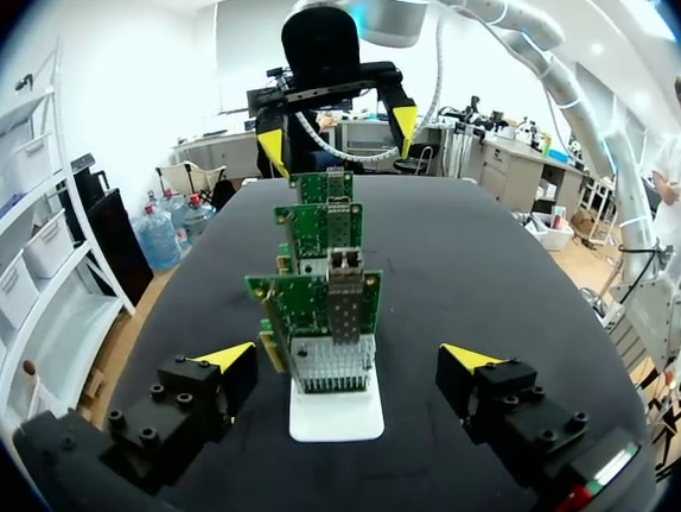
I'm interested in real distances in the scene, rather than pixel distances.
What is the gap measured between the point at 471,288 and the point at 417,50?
3.04m

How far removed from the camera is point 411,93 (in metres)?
2.36

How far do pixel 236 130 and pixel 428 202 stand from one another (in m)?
2.47

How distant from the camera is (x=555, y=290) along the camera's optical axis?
0.29 m

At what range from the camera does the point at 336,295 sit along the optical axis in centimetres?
10.4

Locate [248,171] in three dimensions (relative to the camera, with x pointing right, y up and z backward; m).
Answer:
(-1.208, 1.101, -2.987)

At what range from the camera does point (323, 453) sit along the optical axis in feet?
0.52

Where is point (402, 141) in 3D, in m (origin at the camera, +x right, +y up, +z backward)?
(0.048, 0.089, -0.176)

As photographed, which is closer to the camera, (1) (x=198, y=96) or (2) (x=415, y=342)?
(2) (x=415, y=342)

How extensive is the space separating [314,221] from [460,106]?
3.16 m

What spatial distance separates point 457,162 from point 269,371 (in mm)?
2610

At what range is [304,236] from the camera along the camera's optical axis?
7.44 inches

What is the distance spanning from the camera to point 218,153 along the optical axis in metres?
2.79

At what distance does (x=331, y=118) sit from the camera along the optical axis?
2.24m

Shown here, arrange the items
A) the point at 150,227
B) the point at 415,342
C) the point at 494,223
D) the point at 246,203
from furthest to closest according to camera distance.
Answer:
the point at 150,227 > the point at 246,203 > the point at 494,223 > the point at 415,342

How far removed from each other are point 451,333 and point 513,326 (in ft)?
0.30

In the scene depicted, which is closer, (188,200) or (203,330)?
(203,330)

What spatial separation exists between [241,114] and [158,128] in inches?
41.70

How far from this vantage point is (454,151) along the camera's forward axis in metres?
2.24

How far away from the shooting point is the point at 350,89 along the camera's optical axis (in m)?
0.19

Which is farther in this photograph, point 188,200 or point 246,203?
point 188,200

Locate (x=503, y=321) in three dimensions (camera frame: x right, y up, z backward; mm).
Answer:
(206, -83, -259)

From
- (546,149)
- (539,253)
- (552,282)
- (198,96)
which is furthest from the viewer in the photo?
(198,96)
